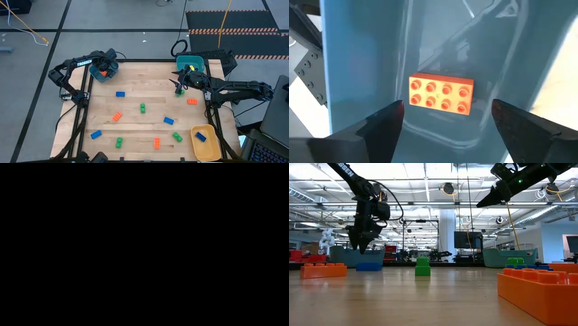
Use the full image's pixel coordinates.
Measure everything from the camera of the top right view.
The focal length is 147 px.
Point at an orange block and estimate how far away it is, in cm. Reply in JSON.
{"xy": [441, 93], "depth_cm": 13.5}
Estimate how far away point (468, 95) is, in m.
0.127
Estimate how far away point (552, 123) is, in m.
0.068
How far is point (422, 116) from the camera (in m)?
0.183
